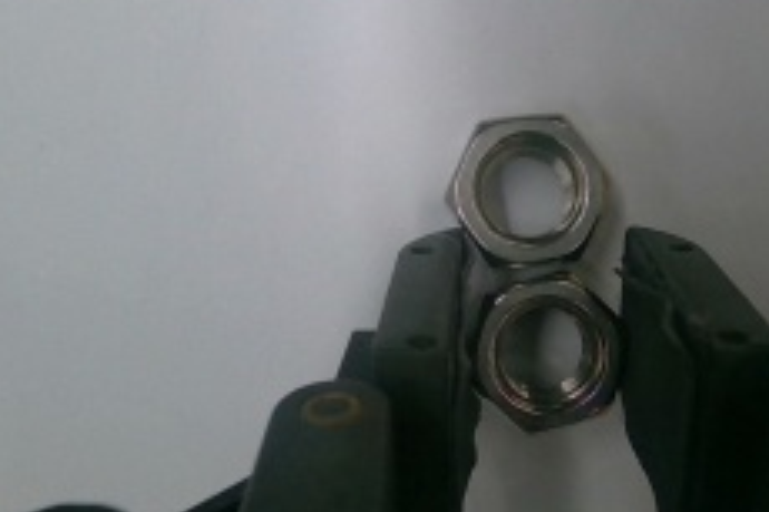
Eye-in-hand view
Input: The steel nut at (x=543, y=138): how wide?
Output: 19mm
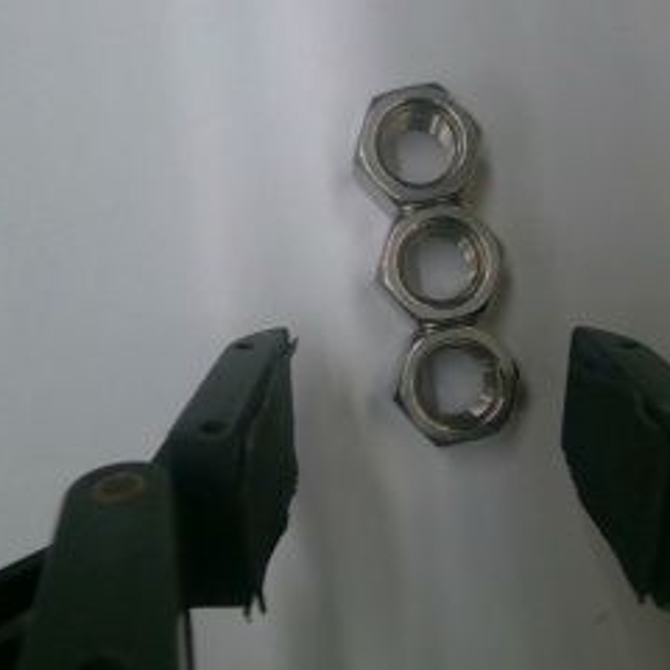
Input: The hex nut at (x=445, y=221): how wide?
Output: 22mm
